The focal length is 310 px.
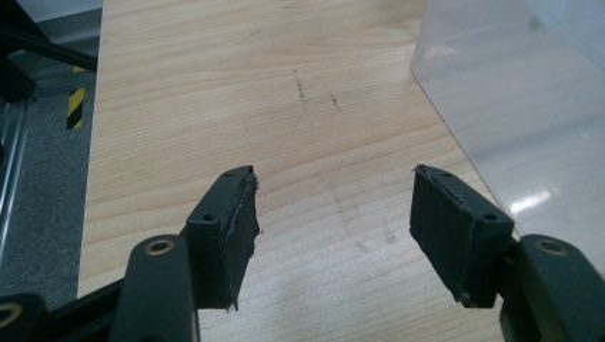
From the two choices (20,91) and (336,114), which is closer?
(336,114)

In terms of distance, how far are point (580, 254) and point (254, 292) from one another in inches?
5.19

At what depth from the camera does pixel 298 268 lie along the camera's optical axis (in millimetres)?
161

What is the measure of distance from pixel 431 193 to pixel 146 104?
0.212 m

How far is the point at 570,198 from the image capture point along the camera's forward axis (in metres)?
0.150

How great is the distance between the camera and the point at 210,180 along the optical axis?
0.191 meters

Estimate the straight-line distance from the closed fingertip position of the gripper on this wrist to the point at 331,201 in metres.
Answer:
0.067

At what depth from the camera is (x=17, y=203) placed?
0.895 metres

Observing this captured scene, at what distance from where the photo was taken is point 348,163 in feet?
0.625

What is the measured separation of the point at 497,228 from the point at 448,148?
133mm

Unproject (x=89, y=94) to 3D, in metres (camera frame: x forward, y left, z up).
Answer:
(1.087, 0.756, 0.268)

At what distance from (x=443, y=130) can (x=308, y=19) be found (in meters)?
0.148

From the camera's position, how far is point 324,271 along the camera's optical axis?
159mm

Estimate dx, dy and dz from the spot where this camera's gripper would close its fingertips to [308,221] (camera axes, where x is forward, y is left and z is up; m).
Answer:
(0.060, 0.006, -0.021)

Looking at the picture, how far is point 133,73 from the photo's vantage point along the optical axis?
24.4 cm

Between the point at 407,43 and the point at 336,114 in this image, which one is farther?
the point at 407,43

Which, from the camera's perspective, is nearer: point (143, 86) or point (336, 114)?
point (336, 114)

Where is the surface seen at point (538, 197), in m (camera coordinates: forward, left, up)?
(0.165, -0.126, -0.014)

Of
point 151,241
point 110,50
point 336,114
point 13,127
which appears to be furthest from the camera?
point 13,127

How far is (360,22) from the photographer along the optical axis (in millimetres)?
257

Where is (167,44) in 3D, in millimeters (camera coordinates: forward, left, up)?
(259, 114, 106)

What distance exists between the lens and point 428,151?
0.191 metres

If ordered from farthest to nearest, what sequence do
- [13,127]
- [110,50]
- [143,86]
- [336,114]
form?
[13,127] > [110,50] > [143,86] > [336,114]

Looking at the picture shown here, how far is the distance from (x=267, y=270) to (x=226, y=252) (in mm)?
96

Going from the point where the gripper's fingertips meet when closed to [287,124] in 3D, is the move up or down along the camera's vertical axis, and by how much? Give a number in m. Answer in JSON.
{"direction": "up", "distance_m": 0.038}

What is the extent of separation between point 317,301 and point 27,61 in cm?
156.6

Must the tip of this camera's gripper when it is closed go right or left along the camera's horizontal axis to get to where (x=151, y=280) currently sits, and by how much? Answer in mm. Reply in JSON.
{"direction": "left", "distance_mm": 38}
